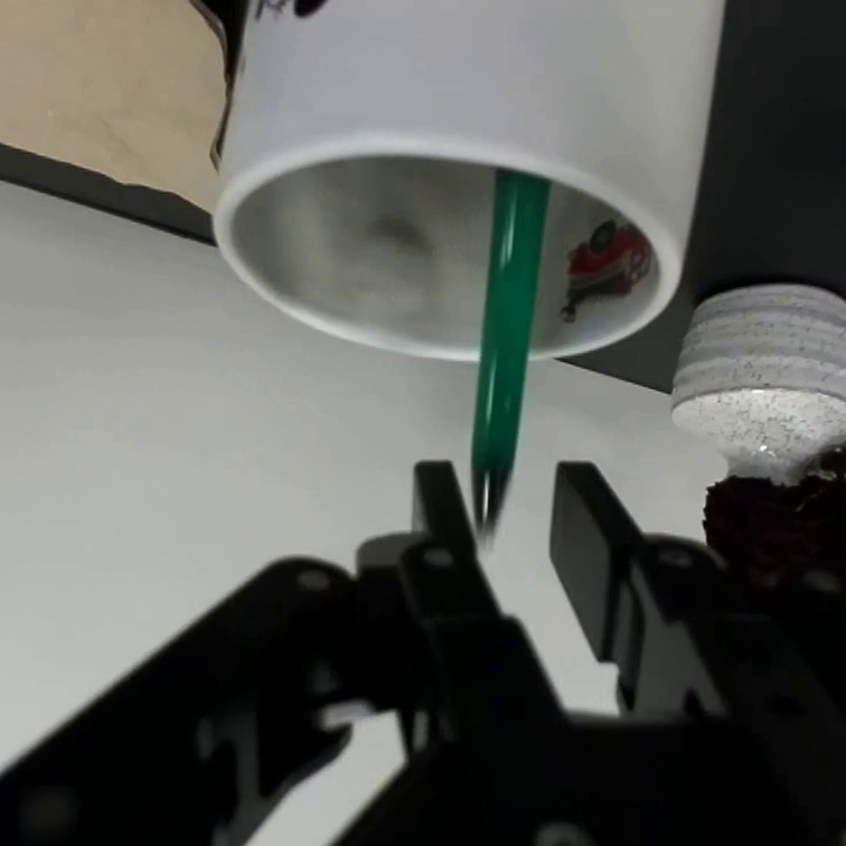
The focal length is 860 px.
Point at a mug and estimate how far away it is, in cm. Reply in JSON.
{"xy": [398, 98], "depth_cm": 12.6}
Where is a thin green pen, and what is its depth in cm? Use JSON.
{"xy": [503, 371], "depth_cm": 16.3}
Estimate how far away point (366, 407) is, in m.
0.533
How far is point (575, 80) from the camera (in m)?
0.123
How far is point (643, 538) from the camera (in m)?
0.134
